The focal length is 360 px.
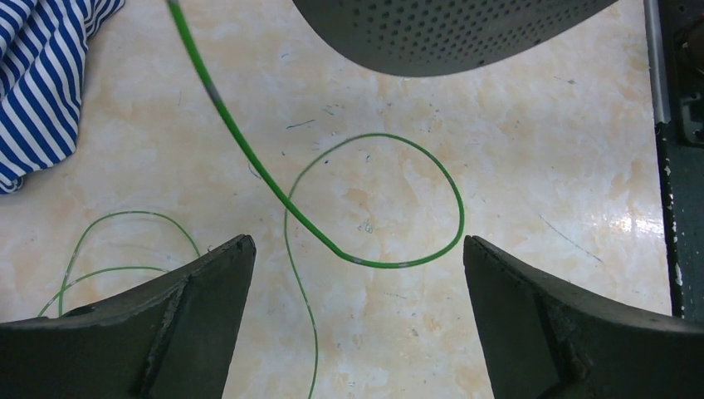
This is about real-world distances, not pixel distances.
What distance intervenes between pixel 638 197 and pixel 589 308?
32.1 centimetres

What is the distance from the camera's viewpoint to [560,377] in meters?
0.077

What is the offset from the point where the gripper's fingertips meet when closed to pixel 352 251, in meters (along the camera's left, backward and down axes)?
(0.004, -0.130, 0.021)

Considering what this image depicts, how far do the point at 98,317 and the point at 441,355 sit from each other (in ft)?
0.819

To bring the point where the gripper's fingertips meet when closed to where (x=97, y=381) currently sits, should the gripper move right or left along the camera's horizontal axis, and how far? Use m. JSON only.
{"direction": "left", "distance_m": 0.046}

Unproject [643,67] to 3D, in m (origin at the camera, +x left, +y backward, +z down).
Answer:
(-0.288, -0.357, -0.133)

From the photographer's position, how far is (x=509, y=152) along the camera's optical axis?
0.316 metres

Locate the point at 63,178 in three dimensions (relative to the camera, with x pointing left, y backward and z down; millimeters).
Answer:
(221, -266, -16)

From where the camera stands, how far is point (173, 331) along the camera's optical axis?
86 mm

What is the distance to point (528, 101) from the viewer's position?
331mm

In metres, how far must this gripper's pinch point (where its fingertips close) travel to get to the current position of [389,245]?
0.138

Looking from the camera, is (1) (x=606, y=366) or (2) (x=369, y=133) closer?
(1) (x=606, y=366)

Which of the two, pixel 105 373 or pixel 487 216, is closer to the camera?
pixel 105 373

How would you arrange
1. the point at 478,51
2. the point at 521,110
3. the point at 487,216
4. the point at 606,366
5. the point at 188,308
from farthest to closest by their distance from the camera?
the point at 521,110 → the point at 487,216 → the point at 478,51 → the point at 188,308 → the point at 606,366

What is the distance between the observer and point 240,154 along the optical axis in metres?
0.287

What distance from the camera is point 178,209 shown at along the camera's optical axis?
10.68 inches

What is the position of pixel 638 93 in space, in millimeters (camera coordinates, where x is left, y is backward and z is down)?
(-277, -349, -104)

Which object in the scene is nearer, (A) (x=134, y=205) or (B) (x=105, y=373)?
(B) (x=105, y=373)

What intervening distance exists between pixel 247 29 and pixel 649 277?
0.410 metres

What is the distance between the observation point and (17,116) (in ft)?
0.787

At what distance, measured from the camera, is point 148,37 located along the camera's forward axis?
301 mm

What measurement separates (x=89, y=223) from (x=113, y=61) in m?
0.135

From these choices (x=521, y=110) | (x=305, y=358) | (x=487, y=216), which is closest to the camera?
(x=305, y=358)

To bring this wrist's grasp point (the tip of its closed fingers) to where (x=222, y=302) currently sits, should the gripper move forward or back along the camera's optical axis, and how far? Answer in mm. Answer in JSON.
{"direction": "back", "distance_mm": 34}

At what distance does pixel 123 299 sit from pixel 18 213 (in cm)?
25.9

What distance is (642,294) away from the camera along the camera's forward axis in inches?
11.81

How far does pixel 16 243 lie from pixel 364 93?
0.932 ft
